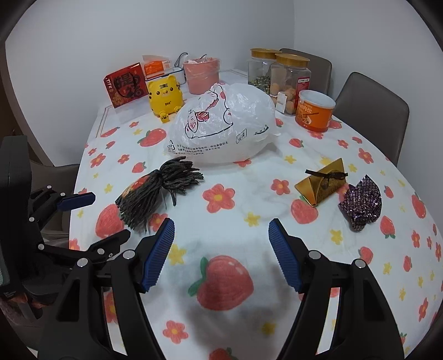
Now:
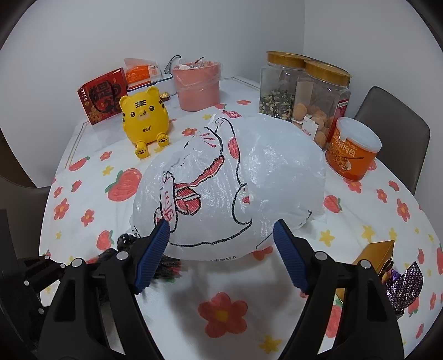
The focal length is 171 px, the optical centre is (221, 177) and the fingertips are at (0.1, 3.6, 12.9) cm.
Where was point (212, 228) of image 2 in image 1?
[215, 124]
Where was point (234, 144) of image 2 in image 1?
[222, 93]
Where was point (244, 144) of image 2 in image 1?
[227, 93]
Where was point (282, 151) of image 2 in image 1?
[246, 95]
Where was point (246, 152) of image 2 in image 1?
[228, 96]
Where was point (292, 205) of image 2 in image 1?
[253, 118]
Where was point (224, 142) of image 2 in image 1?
[218, 94]
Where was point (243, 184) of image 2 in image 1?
[228, 108]
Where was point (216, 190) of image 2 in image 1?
[213, 111]
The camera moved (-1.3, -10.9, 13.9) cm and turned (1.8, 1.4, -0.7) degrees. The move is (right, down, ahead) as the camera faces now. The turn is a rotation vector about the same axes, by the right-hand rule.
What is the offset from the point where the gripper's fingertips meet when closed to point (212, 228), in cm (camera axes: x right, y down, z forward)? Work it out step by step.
Same point in image 1: (215, 124)
Lens distortion: small
Corrected for the turn = (215, 124) rotated by (-1.8, -1.4, 0.7) degrees = (211, 130)
Disparity in y = 130 - 228 = -98 px
Pixels from centre = 130 - 177 = -47 px
Depth = (focal length * move down - pixels from centre * move ahead) / disparity = (171 * (-10.9) - (-47) * 13.9) / (-98) = (-1863.9 - (-653.3)) / (-98) = -1210.6 / (-98) = 12.4 cm
Right of the camera = (x - centre x) * depth / focal length = (212 - 221) * 12.4 / 171 = -0.7 cm
Down from the camera = (y - centre y) * depth / focal length = (228 - 177) * 12.4 / 171 = 3.7 cm
From the fingertips = (right, down, depth) - fingertips = (-0.7, 3.7, 12.4) - (0.1, 3.6, 12.9) = (-0.8, 0.1, -0.5) cm
Between the fingers? yes
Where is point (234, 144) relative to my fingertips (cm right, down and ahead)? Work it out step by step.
Same point in image 1: (222, 93)
Lens distortion: too large to triangulate
Depth by eye ~ 13.0 cm
Right of the camera = (x - centre x) * depth / focal length = (234 - 221) * 13.0 / 171 = 1.0 cm
Down from the camera = (y - centre y) * depth / focal length = (144 - 177) * 13.0 / 171 = -2.5 cm
From the fingertips = (right, down, depth) - fingertips = (1.0, -2.5, 13.0) - (0.1, 3.6, 12.9) = (0.9, -6.1, 0.1) cm
Between the fingers? no
